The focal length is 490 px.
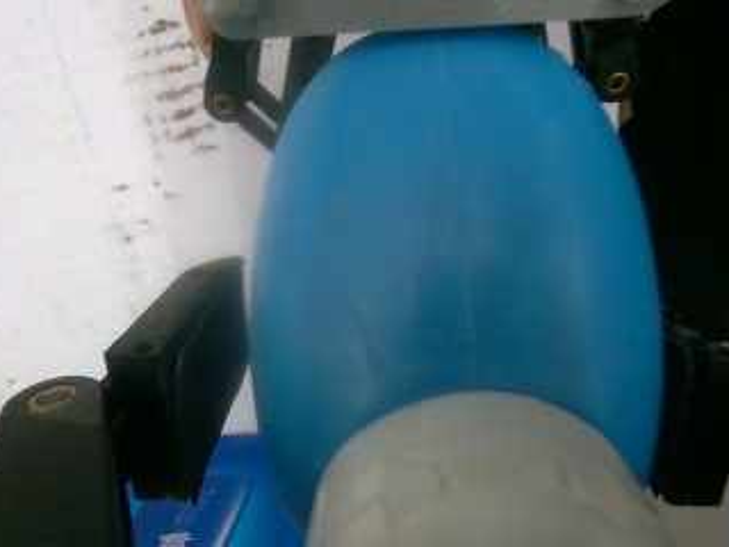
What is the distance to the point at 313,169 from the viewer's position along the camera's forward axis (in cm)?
7.3

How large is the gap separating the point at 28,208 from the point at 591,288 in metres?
0.336

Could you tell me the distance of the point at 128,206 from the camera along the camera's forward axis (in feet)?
0.970

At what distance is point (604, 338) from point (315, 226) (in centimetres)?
4.3

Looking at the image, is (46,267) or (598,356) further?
(46,267)

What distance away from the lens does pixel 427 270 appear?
67 mm

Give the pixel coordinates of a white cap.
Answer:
(490, 484)

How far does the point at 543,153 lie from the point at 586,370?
0.100 ft

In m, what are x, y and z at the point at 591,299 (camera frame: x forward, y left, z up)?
(0.067, -0.030, -0.004)

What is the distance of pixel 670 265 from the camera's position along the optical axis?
396 millimetres

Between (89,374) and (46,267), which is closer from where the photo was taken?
(46,267)

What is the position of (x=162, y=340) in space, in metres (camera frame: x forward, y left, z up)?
(0.072, 0.030, -0.010)

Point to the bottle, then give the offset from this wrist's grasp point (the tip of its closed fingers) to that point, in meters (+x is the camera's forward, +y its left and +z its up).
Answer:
(449, 263), offset (-0.045, -0.003, 0.008)

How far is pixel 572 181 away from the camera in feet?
0.227

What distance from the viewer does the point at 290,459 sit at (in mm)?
73

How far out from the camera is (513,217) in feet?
0.222

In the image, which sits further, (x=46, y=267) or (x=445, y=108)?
(x=46, y=267)

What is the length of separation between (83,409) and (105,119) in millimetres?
264

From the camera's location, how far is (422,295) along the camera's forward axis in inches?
2.64
